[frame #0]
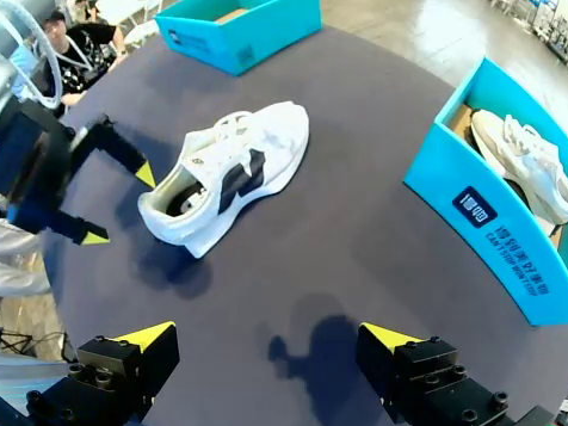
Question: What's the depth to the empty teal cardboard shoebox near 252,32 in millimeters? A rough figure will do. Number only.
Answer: 433

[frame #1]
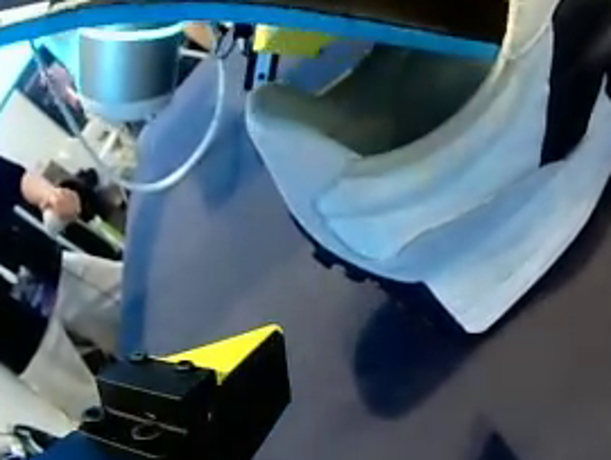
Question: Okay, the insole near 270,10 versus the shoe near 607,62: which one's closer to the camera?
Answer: insole

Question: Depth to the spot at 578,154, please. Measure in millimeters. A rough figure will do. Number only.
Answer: 155

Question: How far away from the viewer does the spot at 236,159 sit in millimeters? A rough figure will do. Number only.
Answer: 489

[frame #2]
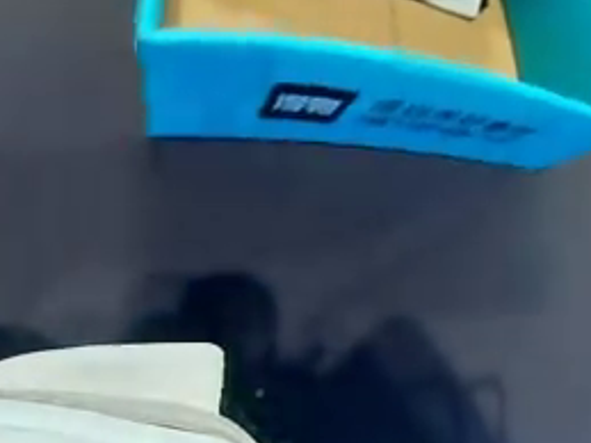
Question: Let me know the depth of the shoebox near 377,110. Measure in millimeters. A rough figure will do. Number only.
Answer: 326

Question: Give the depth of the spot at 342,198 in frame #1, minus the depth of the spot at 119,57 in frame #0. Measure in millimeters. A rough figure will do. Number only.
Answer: -944

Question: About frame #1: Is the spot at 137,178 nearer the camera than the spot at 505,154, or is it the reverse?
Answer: spot at 505,154

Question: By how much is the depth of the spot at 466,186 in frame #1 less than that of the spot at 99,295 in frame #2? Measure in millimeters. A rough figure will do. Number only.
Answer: 179

